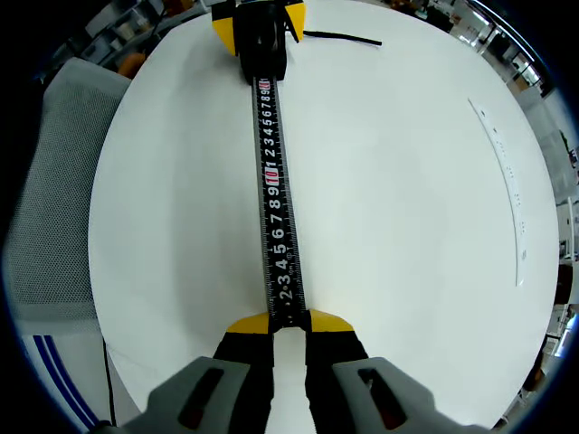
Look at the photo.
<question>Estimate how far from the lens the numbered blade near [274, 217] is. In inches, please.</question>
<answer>4.7 in.</answer>
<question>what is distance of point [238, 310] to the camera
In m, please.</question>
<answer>0.127 m.</answer>
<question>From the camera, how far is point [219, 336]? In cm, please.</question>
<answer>12.4 cm.</answer>
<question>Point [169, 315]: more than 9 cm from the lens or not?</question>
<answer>Yep.</answer>
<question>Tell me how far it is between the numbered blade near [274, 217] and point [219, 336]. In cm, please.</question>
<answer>10.4 cm.</answer>
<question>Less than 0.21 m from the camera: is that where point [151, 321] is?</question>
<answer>Yep.</answer>
